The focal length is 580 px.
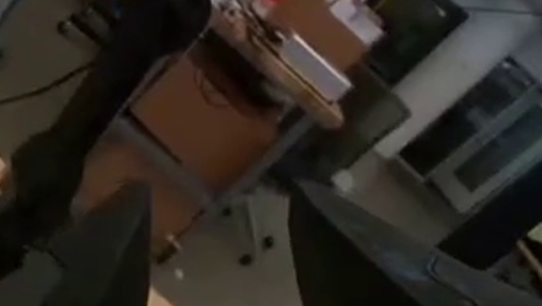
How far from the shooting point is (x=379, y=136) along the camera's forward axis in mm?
3234

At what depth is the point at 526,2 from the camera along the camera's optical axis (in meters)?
5.41

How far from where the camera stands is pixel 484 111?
572.6 centimetres

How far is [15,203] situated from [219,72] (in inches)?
72.71

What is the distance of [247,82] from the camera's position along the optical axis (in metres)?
2.59

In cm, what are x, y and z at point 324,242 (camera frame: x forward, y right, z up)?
(9.1, 0.8, -1.3)

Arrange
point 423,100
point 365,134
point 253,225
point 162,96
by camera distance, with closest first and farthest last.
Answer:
point 162,96 → point 365,134 → point 253,225 → point 423,100

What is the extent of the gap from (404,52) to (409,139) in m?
0.85

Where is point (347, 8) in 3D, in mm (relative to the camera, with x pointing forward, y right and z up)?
(2546, 323, 631)

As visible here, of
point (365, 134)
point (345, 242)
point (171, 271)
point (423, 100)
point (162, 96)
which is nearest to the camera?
point (345, 242)

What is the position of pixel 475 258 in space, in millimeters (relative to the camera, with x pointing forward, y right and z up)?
(617, 197, -103)

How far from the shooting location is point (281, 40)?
7.584 ft

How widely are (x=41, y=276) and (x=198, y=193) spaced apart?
7.722ft

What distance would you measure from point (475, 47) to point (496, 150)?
1.04 meters

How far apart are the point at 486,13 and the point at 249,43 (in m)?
3.84

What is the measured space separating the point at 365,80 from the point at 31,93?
1.73 metres

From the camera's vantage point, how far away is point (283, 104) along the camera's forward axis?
274.4 centimetres

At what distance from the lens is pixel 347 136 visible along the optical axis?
317.2cm

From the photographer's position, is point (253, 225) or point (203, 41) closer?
point (203, 41)

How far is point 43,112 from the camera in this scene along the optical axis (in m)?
2.69

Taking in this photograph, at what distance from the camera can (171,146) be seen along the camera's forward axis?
2.35m

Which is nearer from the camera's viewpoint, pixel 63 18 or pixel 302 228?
pixel 302 228

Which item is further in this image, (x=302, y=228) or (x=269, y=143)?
(x=269, y=143)
